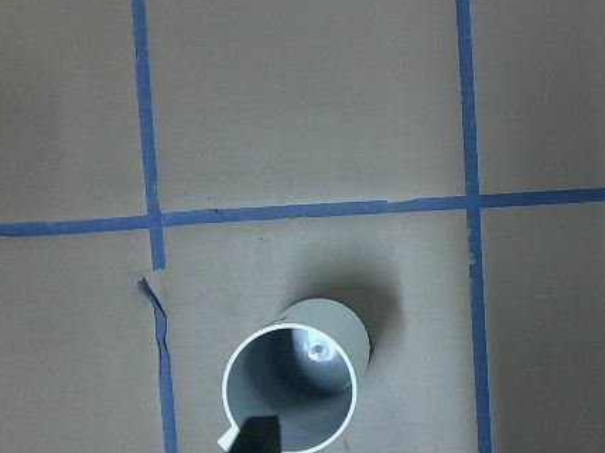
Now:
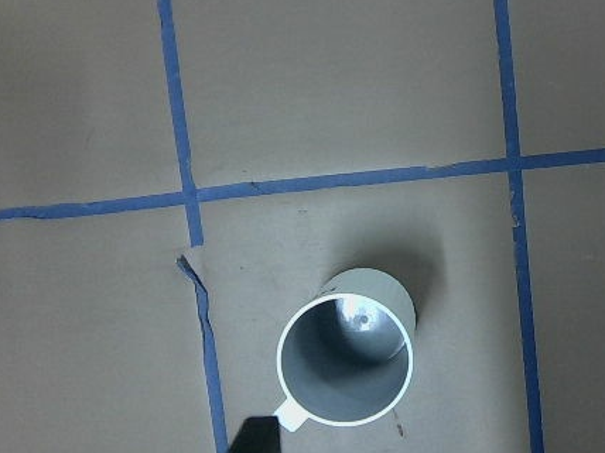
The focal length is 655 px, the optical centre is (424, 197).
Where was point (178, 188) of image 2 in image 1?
[143, 212]
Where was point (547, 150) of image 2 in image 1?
[506, 190]
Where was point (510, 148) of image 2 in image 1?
[470, 187]
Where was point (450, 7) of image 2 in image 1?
[416, 48]
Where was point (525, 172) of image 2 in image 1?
[483, 210]
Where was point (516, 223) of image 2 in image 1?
[473, 260]
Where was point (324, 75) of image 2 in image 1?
[291, 108]
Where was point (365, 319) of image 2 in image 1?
[320, 350]
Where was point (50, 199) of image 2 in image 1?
[17, 217]
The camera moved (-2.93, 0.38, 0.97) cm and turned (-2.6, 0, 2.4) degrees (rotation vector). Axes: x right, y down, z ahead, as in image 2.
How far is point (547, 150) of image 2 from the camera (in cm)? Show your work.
Same point in image 1: (506, 190)
Lens distortion: small
Without the rotation = (506, 190) rotated by (2.6, 0, -2.4) degrees = (505, 157)
Parallax in x = 505 - 547 = -42 px
Pixels from centre = 505 - 424 = 81 px
Depth = (focal length * move right - pixels from centre * move ahead) / parallax = (655 * (-2.93) - 81 * 0.97) / (-42) = (-1919.15 - 78.57) / (-42) = -1997.72 / (-42) = 47.6 cm
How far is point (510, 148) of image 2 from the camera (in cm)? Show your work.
Same point in image 1: (470, 187)
Lens distortion: small
Without the rotation = (470, 187) rotated by (2.6, 0, -2.4) degrees = (469, 155)
Parallax in x = 469 - 510 = -41 px
Pixels from centre = 469 - 424 = 45 px
Depth = (focal length * move right - pixels from centre * move ahead) / parallax = (655 * (-2.93) - 45 * 0.97) / (-41) = (-1919.15 - 43.65) / (-41) = -1962.8 / (-41) = 47.9 cm
